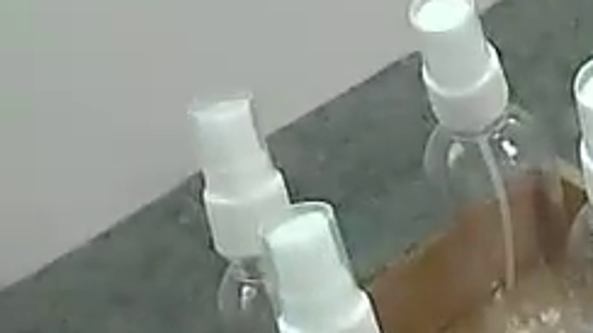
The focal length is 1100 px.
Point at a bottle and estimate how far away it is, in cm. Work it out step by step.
Location: (492, 166)
Edge pixels: (435, 187), (545, 137)
Size in pixels = √((545 − 435)² + (187 − 137)²) = 121 px
Actual size ≈ 3.8 cm
Distance from the camera = focal length × actual size / size in pixels = 1100 × 3.8 / 121 = 34.5 cm
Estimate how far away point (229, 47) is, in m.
0.486
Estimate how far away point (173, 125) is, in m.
0.490
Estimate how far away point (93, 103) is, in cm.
46.5
